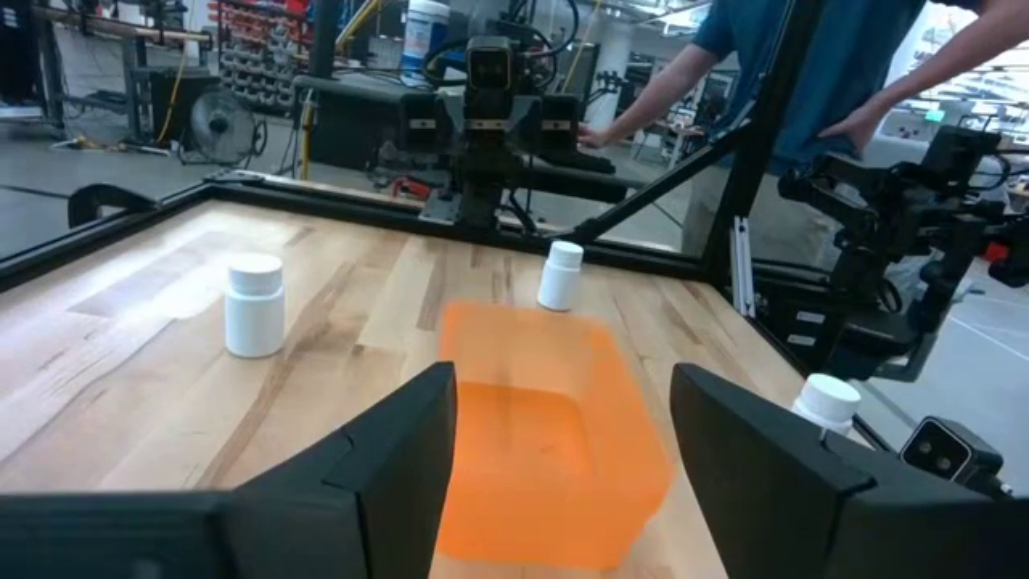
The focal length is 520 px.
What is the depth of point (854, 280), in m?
0.78
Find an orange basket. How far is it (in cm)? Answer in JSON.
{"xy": [587, 499], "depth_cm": 25.0}
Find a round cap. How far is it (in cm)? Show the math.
Position in the image: (254, 267)
Endpoints: (255, 254), (255, 295)
Apparent size = 295 - 254 = 41 px
True size ≈ 3.1 cm
Depth = focal length × true size / apparent size = 520 × 3.1 / 41 = 39.3 cm
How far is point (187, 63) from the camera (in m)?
3.51
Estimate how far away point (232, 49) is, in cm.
348.2
